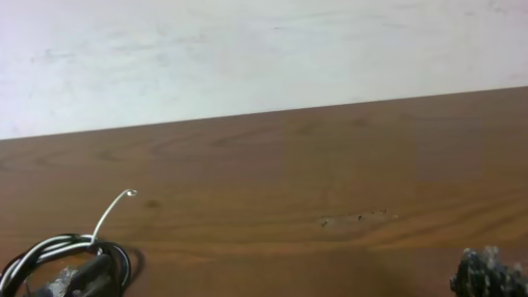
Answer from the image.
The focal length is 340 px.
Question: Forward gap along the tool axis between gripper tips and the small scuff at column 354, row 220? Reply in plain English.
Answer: Roughly 8.8 inches ahead of the tips.

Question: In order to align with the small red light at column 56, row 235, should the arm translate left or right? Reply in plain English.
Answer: I can't tell, because I don't see any small red light.

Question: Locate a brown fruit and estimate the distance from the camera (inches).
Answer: The camera can't see the brown fruit from here.

